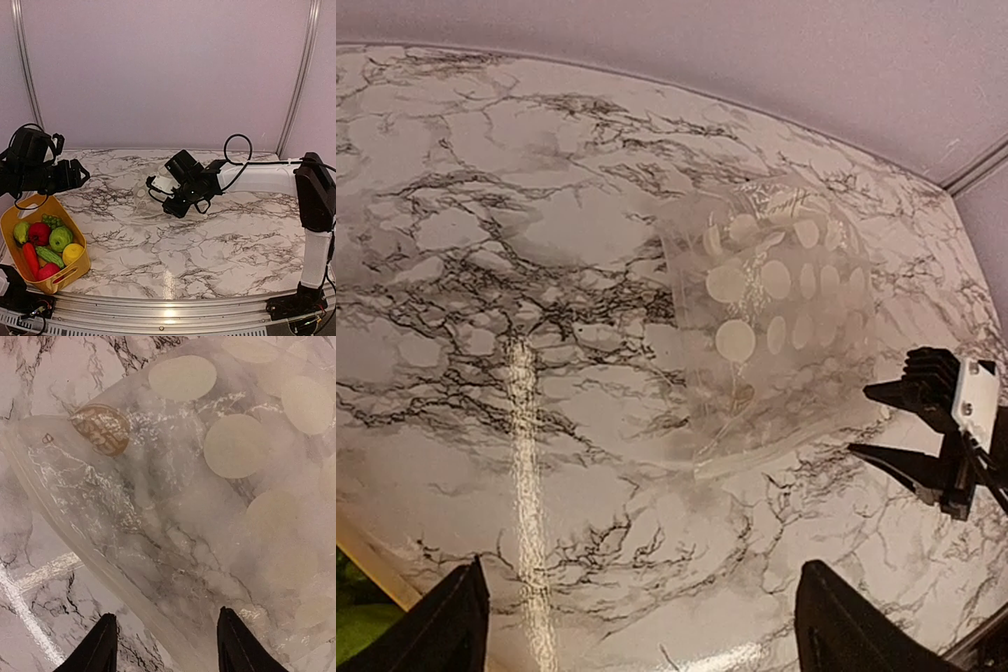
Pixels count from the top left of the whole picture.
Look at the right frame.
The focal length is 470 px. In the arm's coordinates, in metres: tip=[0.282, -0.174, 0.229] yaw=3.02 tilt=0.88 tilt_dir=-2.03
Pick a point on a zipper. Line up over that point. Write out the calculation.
Zipper: at (781, 442)
Spot straight below the gripper: (515, 545)
Error right in the picture ≈ 0.223 m
Error up in the picture ≈ 0.082 m
Picture right, in the arm's axes = (cos(yaw), sin(yaw)) = (cos(3.02), sin(3.02)) = (-0.993, 0.121)
Picture up, in the arm's axes = (-sin(yaw), cos(yaw)) = (-0.121, -0.993)
Move = error right * picture right + error up * picture up = 0.223 * (-0.993, 0.121) + 0.082 * (-0.121, -0.993) = (-0.231, -0.054) m
New position = tip + move = (0.282, -0.174) + (-0.231, -0.054) = (0.051, -0.228) m
Length of the move = sqrt((-0.231)^2 + (-0.054)^2) = 0.237 m
Already lined up (within 0.02 m)? 0.237 >= 0.02, so no
